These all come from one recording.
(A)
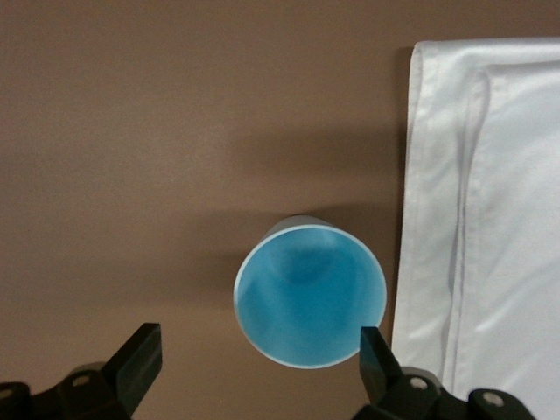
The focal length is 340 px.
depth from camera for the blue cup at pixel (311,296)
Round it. 24 cm
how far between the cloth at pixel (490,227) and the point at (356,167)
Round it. 11 cm
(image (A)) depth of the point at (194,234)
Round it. 25 cm
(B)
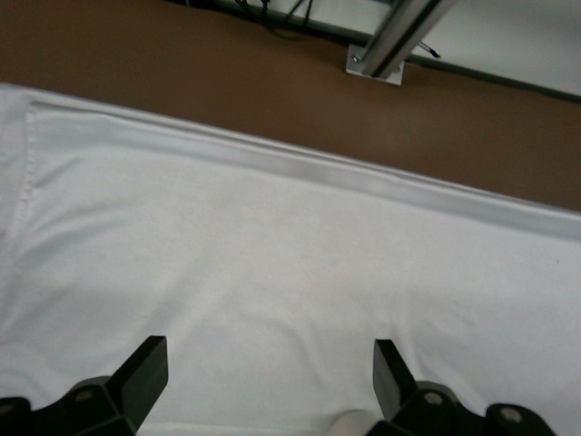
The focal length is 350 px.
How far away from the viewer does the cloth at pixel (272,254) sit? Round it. 44 cm
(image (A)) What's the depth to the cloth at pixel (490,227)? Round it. 24 cm
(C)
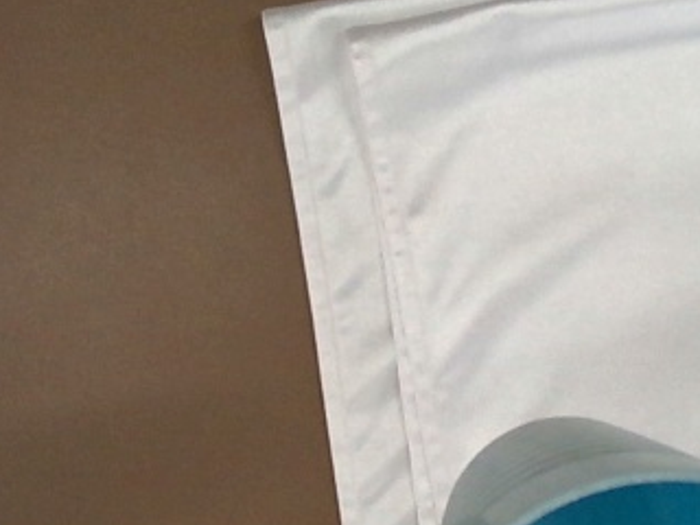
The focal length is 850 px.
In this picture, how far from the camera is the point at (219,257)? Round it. 46 cm
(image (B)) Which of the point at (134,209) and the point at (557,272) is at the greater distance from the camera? the point at (557,272)
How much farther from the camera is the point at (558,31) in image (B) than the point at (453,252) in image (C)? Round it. 8 cm
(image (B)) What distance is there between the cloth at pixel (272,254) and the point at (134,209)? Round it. 18 cm
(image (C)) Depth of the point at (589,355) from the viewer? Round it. 45 cm
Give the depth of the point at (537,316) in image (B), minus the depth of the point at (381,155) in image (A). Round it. 25 cm
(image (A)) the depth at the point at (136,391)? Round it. 13 cm
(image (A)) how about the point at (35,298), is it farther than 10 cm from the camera yes
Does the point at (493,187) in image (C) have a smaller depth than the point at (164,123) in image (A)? no
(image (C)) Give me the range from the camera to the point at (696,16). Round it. 43 cm
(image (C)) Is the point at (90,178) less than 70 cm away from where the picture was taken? yes
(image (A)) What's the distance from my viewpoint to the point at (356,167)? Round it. 24 cm
